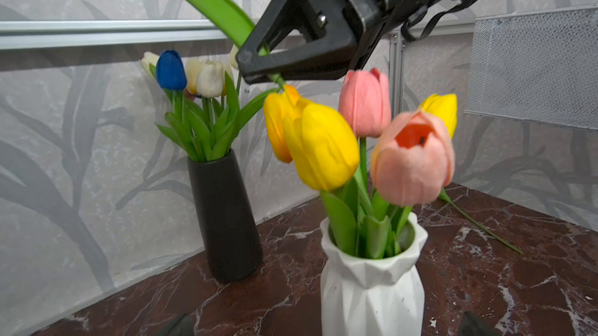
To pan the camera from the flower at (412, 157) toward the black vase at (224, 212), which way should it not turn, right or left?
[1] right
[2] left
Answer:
[1] right
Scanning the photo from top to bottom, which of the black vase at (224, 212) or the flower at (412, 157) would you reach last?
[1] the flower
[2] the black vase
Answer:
[2] the black vase
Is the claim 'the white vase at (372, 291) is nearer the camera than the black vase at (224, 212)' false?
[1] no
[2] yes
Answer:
[1] no
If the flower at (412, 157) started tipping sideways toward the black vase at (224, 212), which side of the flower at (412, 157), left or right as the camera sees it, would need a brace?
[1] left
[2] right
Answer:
[1] left
